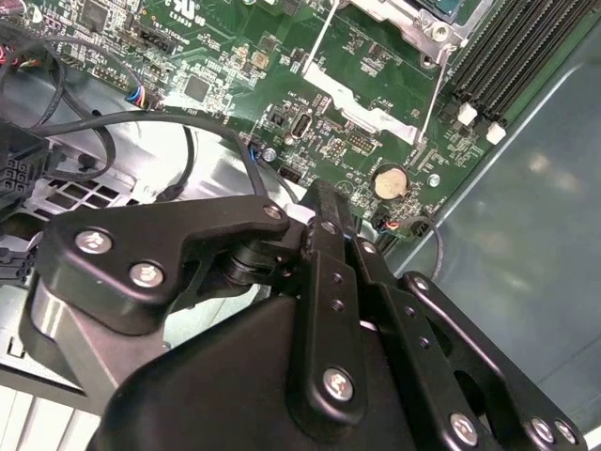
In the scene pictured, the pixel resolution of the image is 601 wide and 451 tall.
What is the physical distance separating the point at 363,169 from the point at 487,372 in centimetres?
14.9

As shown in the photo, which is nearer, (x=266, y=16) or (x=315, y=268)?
(x=315, y=268)

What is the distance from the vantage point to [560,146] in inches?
6.97

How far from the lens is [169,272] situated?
7.2 cm

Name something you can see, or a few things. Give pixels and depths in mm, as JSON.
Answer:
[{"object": "silver load plate", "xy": [362, 114], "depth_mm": 160}]

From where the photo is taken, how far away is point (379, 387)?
75 mm

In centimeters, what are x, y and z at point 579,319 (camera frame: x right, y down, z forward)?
(9.9, 3.4, 12.9)

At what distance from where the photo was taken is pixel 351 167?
0.226 m

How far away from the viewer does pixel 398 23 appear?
0.182 meters

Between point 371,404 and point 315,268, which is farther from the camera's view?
point 315,268

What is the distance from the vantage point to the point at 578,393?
0.116 m

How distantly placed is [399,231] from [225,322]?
19.3cm

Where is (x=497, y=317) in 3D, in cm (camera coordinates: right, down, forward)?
(8.8, 4.1, 16.3)

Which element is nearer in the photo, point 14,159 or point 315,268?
point 315,268

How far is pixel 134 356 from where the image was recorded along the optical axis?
0.064 meters

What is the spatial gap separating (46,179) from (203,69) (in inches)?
4.38

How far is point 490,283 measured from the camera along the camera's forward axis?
0.578 ft

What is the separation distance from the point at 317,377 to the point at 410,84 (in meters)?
0.183
